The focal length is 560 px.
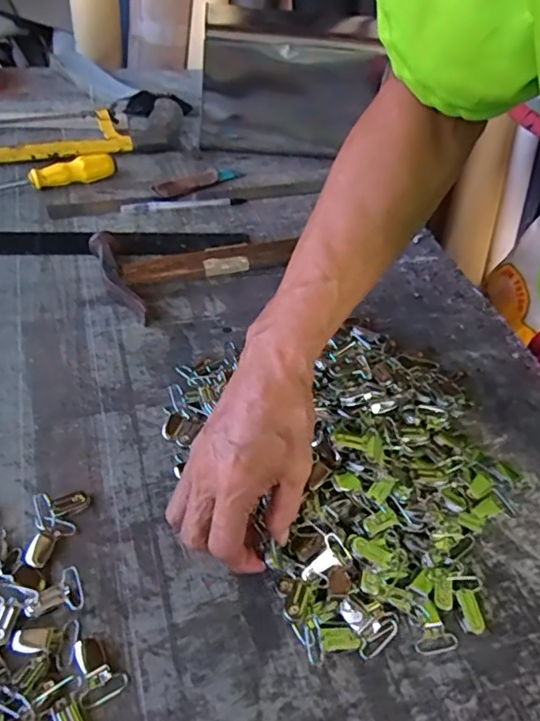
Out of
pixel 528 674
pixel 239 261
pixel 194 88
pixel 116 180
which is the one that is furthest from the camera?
pixel 194 88

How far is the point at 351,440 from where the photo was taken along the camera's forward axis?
40.7cm

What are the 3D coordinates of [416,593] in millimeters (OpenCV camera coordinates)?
(92, 149, 367)

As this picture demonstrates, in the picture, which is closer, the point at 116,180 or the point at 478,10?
the point at 478,10

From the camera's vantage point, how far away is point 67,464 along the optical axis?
409mm

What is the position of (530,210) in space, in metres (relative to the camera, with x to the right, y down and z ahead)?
(0.823, -0.479, 1.848)

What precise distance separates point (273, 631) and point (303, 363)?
166 mm

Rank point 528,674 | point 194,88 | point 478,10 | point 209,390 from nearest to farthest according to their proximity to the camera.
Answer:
point 478,10, point 528,674, point 209,390, point 194,88

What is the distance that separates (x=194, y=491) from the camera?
0.34 meters

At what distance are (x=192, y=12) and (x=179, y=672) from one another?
152.3 centimetres

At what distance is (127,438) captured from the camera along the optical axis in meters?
0.43

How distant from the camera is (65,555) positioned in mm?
359

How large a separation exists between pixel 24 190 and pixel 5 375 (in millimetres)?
292

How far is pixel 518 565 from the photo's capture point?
16.02 inches

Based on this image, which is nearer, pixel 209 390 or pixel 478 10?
pixel 478 10

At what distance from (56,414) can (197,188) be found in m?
0.38

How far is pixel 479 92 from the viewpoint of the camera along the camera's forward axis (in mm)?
339

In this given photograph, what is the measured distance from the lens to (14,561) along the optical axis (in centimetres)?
34.9

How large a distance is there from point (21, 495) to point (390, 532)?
258 millimetres

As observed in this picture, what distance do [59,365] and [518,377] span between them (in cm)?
42.1

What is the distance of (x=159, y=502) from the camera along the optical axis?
0.40 meters

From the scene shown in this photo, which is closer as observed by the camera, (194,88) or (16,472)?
(16,472)

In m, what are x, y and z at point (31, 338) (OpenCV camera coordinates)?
(-0.216, -0.020, 0.493)
